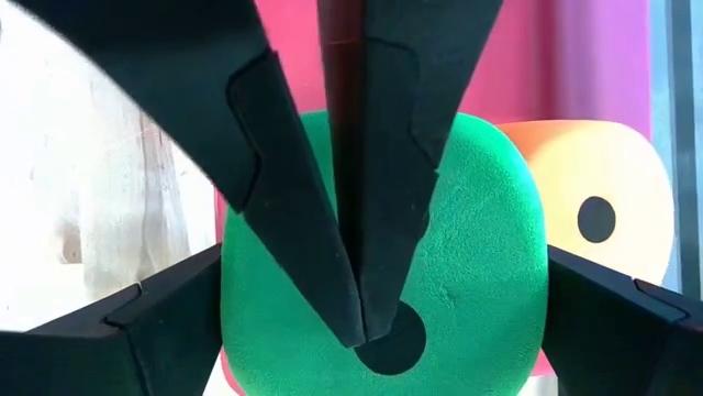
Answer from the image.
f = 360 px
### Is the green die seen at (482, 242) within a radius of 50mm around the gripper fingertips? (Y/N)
Y

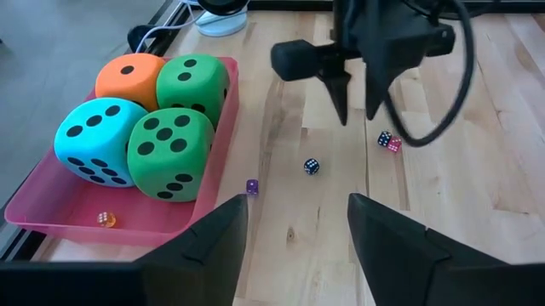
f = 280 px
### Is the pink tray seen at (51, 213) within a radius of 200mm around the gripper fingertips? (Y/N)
N

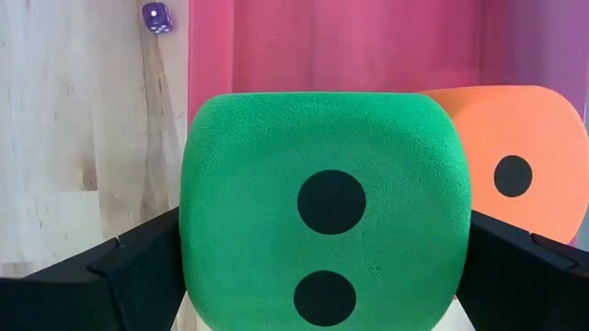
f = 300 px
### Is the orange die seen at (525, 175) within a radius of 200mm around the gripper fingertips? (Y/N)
Y

